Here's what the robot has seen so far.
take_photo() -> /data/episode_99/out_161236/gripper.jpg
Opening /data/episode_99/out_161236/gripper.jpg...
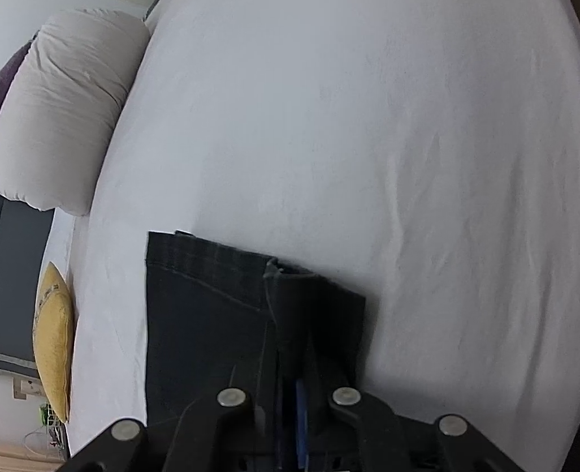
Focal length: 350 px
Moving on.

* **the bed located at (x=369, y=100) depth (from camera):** 14 centimetres
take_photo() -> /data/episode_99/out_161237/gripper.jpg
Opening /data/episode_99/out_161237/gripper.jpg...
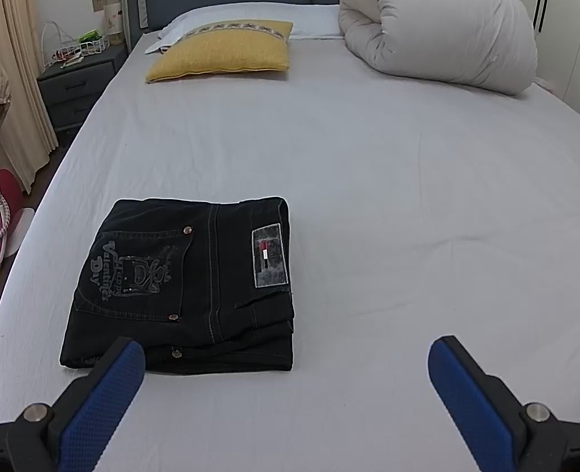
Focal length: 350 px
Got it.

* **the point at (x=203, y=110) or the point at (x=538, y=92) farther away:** the point at (x=538, y=92)
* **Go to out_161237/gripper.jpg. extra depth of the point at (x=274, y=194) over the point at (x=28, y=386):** 24 centimetres
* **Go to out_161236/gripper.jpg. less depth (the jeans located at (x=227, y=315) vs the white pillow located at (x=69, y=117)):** the jeans
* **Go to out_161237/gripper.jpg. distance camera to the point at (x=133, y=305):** 35 centimetres
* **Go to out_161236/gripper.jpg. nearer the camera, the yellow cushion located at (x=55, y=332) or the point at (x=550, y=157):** the point at (x=550, y=157)
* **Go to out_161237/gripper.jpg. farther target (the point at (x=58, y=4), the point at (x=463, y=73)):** the point at (x=58, y=4)
